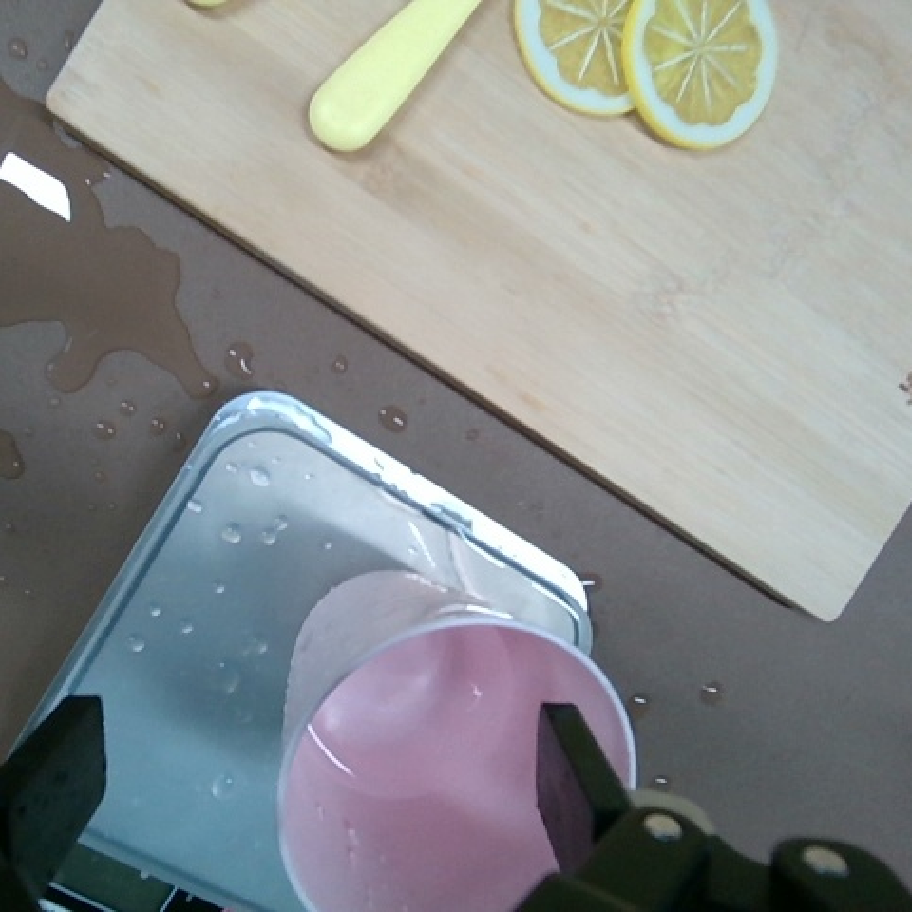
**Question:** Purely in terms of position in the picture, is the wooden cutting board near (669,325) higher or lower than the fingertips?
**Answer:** In the picture, the wooden cutting board near (669,325) appears higher than the fingertips.

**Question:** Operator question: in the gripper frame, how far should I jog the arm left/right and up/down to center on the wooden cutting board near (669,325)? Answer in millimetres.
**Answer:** Go 115 mm to the right and 102 mm up.

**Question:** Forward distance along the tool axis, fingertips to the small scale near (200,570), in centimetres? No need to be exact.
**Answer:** 6 cm forward.

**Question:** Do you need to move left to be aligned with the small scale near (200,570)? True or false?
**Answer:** True.

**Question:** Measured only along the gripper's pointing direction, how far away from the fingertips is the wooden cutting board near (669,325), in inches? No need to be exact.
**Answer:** Roughly 4 in.

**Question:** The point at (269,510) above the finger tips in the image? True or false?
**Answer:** True.

